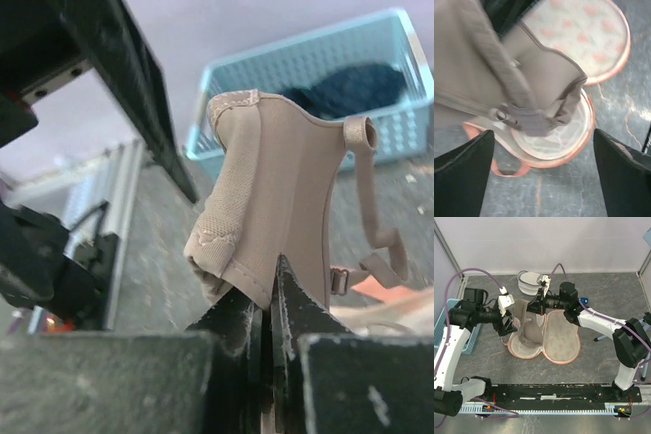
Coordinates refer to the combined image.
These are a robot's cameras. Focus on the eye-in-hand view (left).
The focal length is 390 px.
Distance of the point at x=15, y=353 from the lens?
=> 3.6 cm
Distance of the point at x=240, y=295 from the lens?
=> 10.0 cm
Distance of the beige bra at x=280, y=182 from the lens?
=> 12.6 cm
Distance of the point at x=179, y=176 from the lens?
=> 17.9 cm
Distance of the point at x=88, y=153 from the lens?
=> 75.4 cm
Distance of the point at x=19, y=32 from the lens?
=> 15.8 cm
